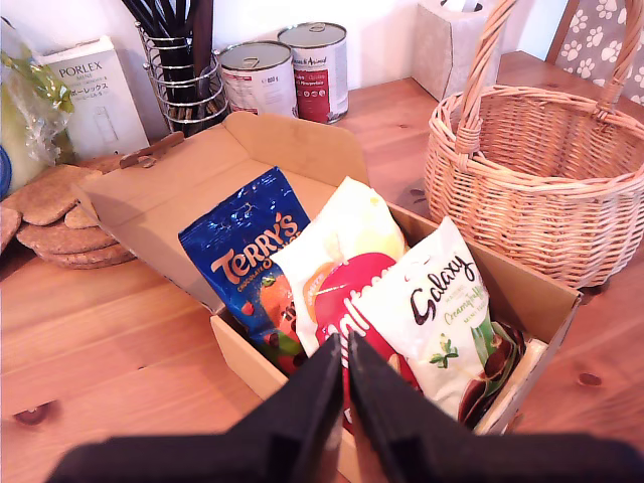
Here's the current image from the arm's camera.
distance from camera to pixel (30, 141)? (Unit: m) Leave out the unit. 0.526
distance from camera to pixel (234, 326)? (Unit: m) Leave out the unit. 0.354
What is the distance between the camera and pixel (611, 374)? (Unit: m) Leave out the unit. 0.363
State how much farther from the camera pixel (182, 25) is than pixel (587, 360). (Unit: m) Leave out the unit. 0.196
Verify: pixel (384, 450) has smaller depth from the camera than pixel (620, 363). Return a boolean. true
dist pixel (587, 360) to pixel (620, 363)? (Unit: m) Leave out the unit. 0.025
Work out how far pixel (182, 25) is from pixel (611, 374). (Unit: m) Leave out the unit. 0.591
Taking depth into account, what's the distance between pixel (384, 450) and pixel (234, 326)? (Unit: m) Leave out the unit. 0.288
